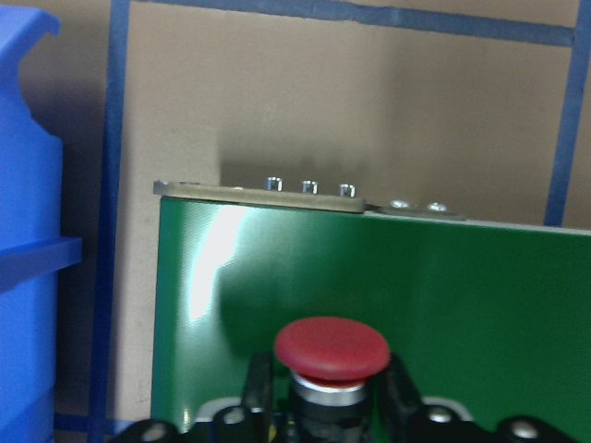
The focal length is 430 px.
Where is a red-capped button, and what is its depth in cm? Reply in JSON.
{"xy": [329, 350], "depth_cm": 13.8}
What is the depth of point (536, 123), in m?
0.225
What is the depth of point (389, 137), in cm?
22.7
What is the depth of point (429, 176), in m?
0.229
